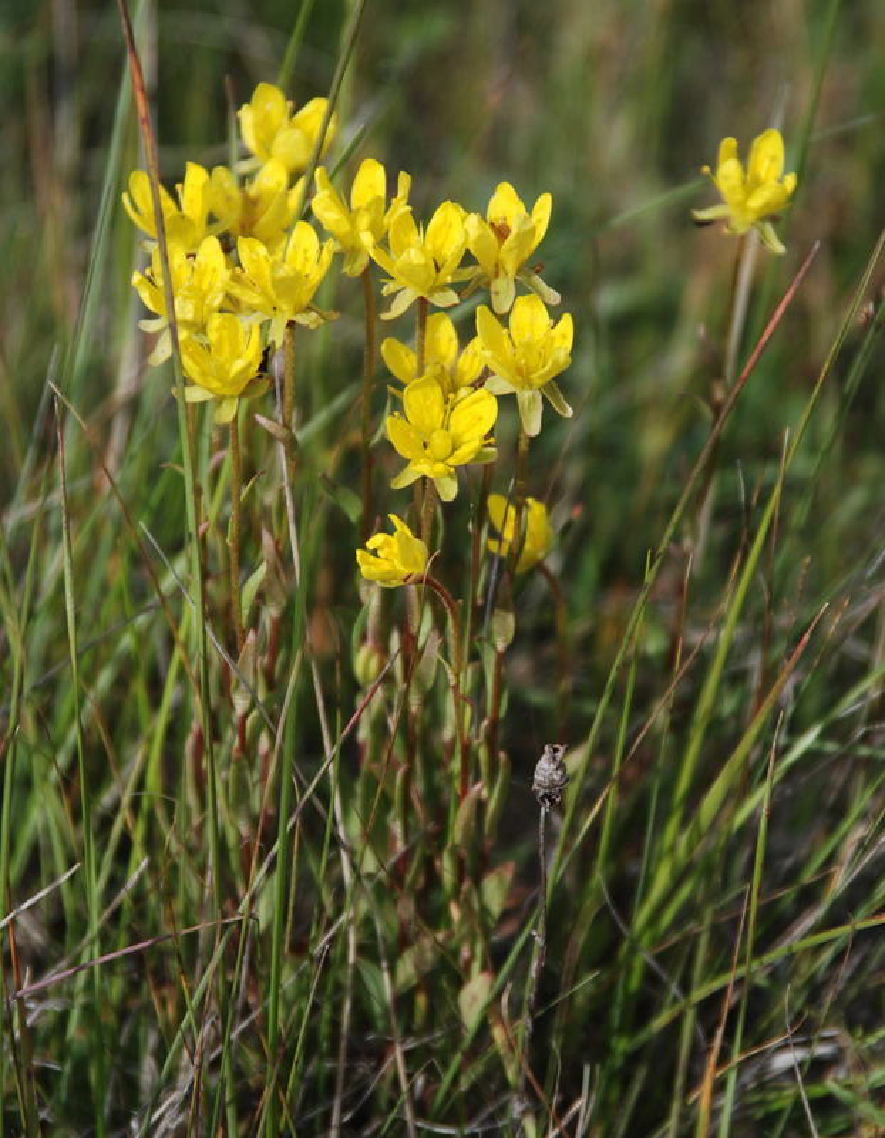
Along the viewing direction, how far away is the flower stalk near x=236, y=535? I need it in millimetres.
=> I'd estimate 324 millimeters.
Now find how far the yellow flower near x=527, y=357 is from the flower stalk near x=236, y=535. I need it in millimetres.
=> Roughly 68 millimeters.
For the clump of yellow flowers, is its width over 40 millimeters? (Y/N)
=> Y
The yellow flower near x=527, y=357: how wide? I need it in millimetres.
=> Around 17 millimeters, I'd say.
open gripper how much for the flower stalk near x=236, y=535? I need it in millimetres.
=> I'd estimate 2 millimeters.
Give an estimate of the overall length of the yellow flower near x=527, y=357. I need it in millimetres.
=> Probably 27 millimeters.
